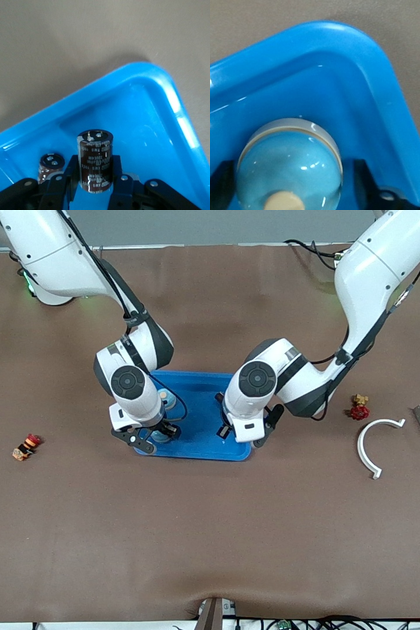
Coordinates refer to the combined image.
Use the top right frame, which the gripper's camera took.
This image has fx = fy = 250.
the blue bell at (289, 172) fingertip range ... 5.1 cm.
